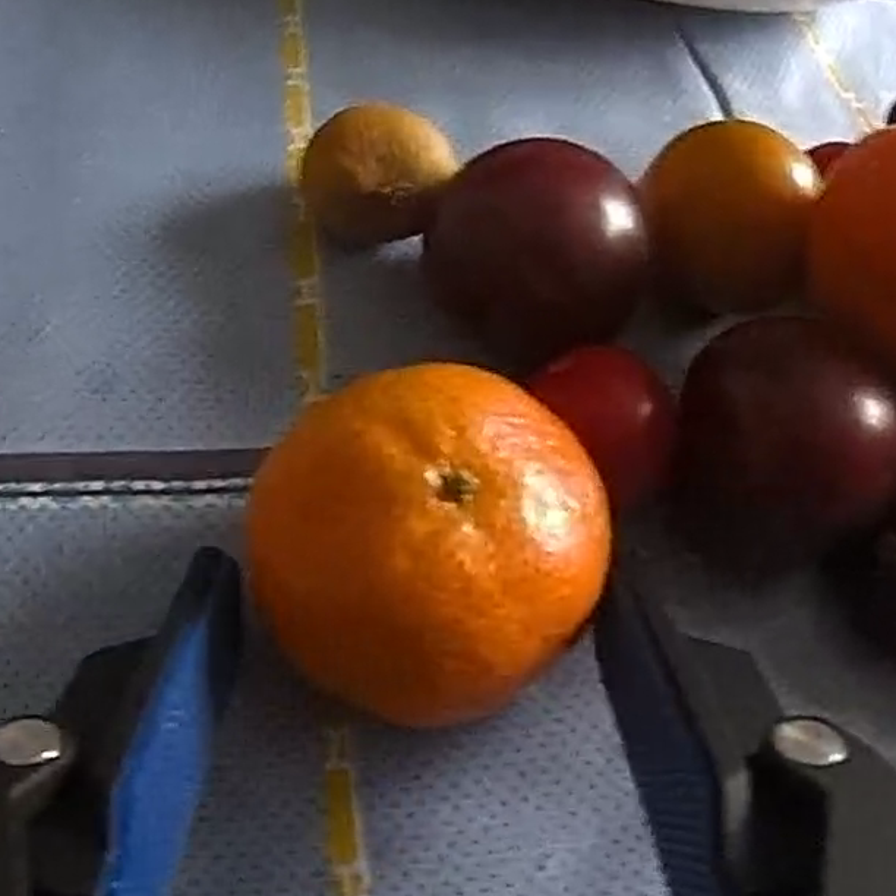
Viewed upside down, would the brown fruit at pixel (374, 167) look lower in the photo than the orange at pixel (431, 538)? Yes.
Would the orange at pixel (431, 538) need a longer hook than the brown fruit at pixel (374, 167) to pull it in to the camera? No.
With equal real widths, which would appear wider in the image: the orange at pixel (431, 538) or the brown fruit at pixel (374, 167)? The orange.
